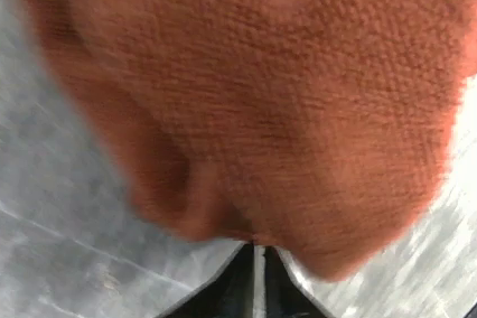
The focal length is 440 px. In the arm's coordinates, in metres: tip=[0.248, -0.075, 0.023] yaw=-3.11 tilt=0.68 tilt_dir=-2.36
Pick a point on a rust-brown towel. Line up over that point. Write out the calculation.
Rust-brown towel: at (268, 77)
Going straight down, the gripper lands at: (238, 234)
Offset right in the picture: about -0.015 m, ignoring height (the point only appears right of the landing spot because of the viewpoint)
Offset up in the picture: about 0.065 m
Picture right, in the arm's axes = (cos(yaw), sin(yaw)) = (cos(-3.11), sin(-3.11)) = (-1.000, -0.032)
Picture up, in the arm's axes = (-sin(yaw), cos(yaw)) = (0.032, -1.000)
Move = offset right * picture right + offset up * picture up = -0.015 * (-1.000, -0.032) + 0.065 * (0.032, -1.000) = (0.017, -0.065) m
Target = tip + move = (0.248, -0.075) + (0.017, -0.065) = (0.265, -0.140) m
Length of the move = sqrt(0.017^2 + (-0.065)^2) = 0.067 m
Lined up before moving (within 0.02 m)? 0.067 >= 0.02, so no
